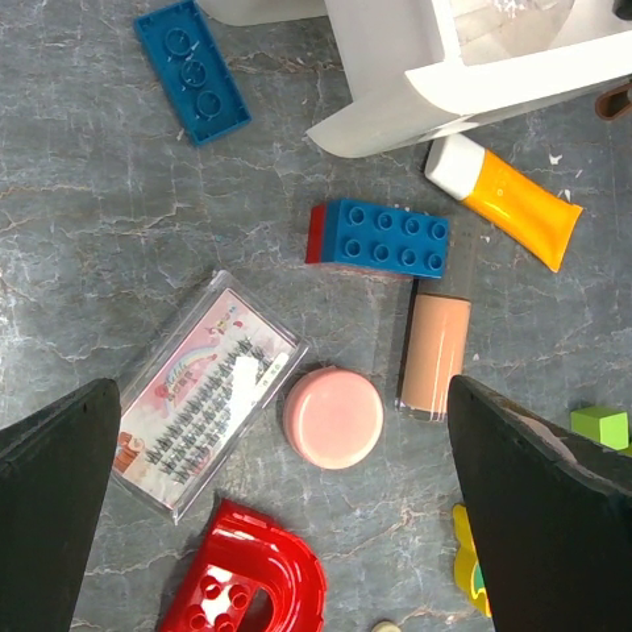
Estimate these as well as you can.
Laterally, the round pink disc lies away from the gripper tips by 2.8 centimeters to the right.
The approach-axis offset between the TCP and the round pink disc is 7.7 centimeters.
